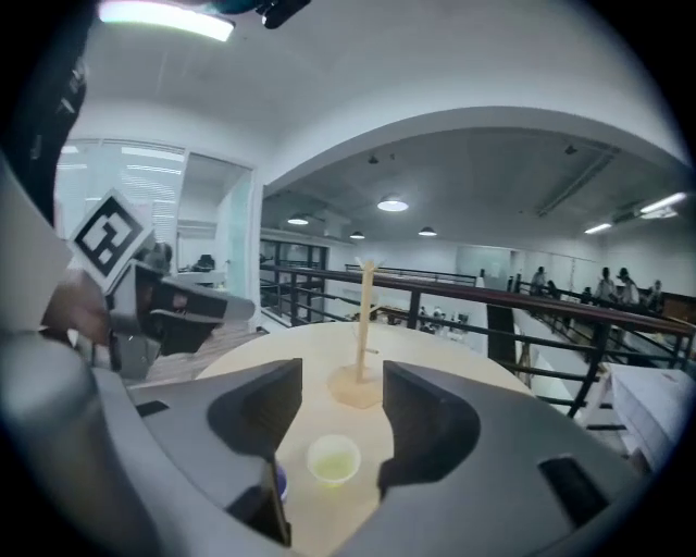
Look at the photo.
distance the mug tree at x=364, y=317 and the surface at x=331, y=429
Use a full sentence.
The vector from the mug tree at x=364, y=317 to the surface at x=331, y=429 has a length of 25.0cm.
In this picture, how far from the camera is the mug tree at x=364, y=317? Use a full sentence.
Measured from the camera, the mug tree at x=364, y=317 is 36.9cm away.
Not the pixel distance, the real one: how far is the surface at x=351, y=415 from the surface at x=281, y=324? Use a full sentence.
The direct distance between the surface at x=351, y=415 and the surface at x=281, y=324 works out to 211.0cm.
